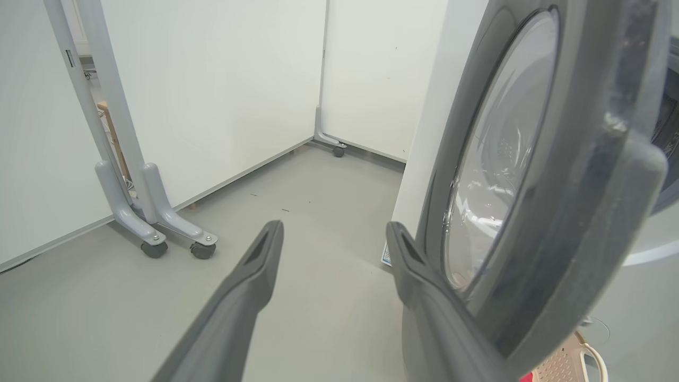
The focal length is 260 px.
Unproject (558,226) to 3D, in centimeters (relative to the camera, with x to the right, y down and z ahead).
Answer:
(7.4, 0.8, 8.7)

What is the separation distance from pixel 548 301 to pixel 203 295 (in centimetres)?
60.8

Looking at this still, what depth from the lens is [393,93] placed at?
1019mm

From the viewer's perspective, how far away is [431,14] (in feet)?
2.74

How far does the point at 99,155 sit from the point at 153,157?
12.6 cm

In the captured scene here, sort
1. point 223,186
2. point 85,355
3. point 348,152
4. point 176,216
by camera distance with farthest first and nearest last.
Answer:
1. point 348,152
2. point 223,186
3. point 176,216
4. point 85,355

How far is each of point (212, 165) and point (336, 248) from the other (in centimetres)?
47.0

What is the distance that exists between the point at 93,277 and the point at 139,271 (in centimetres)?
8.5

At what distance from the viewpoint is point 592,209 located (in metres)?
0.08

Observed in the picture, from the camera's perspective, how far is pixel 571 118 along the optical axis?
0.280 feet

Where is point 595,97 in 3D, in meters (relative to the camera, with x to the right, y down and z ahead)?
(0.082, -0.034, 0.080)

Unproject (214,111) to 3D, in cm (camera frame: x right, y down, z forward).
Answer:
(-36.9, -26.8, 75.8)

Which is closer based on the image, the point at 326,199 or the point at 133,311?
the point at 133,311

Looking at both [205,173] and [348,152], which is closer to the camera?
[205,173]

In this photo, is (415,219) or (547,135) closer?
(547,135)

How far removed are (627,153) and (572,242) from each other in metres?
0.03

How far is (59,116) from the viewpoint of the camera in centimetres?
52.0

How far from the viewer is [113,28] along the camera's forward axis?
0.49 metres

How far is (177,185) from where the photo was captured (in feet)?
2.41

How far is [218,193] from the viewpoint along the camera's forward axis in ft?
2.87

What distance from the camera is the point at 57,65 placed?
48.5 centimetres

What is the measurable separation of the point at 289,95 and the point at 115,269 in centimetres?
79.0

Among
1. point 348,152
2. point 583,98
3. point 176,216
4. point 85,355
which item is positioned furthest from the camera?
point 348,152
